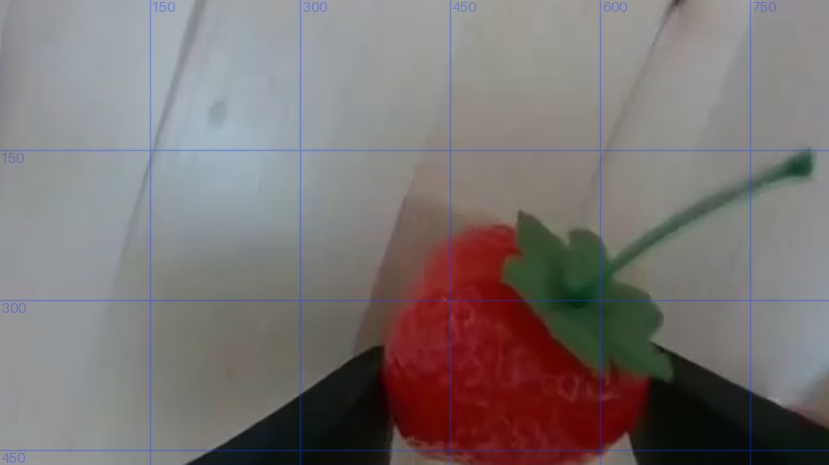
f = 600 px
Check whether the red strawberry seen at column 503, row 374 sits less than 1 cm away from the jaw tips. no
